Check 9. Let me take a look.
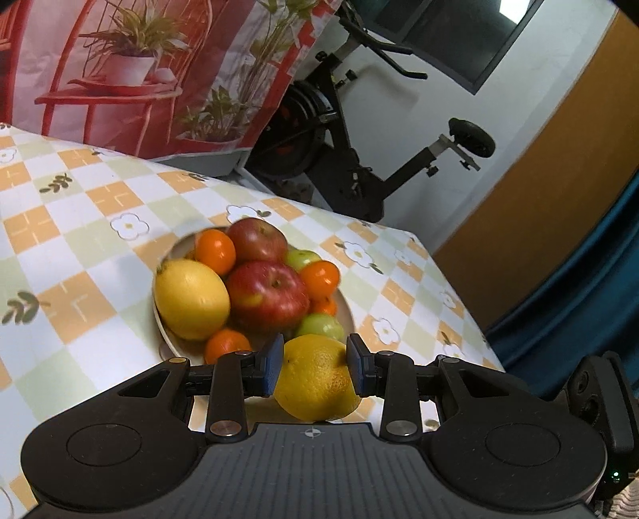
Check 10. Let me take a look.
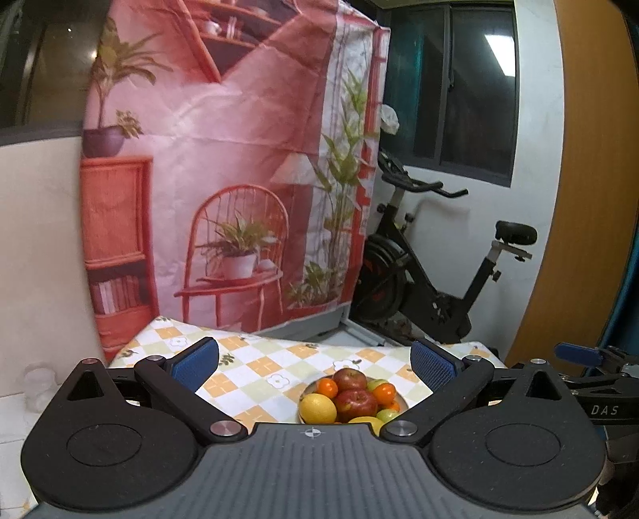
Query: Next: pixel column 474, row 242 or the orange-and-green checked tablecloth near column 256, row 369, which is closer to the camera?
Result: The orange-and-green checked tablecloth near column 256, row 369.
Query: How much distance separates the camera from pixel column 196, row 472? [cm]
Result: About 4.4 cm.
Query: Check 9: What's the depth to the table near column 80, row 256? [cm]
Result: About 21.1 cm.
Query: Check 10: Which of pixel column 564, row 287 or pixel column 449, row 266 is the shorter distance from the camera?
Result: Pixel column 564, row 287.
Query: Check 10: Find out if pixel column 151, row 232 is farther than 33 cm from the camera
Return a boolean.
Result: True
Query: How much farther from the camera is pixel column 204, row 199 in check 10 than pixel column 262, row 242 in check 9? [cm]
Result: 60.1 cm.
